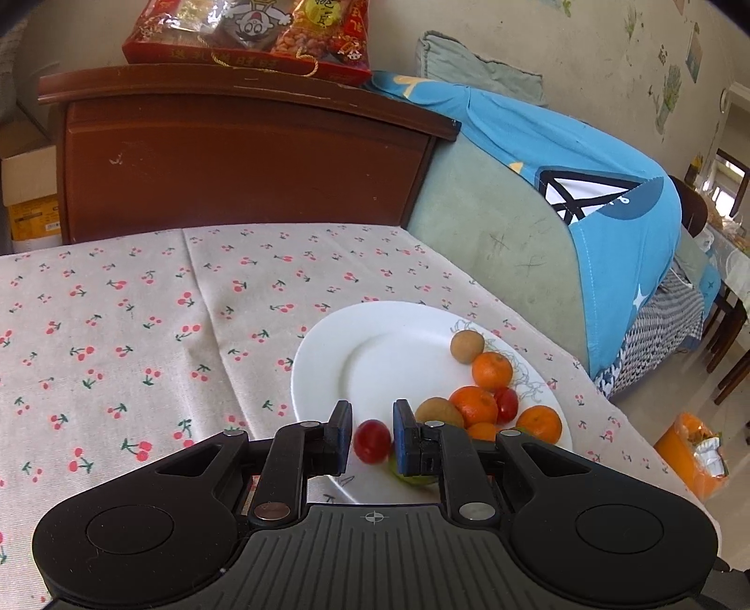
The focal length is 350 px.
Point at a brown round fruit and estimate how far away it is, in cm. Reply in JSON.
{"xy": [467, 344], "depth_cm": 25.7}
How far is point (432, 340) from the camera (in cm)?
28.0
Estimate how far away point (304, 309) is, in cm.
26.5
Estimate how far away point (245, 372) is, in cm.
20.4
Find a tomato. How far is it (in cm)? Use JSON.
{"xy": [506, 397], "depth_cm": 22.6}
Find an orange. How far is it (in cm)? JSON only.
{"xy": [491, 369], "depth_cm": 24.0}
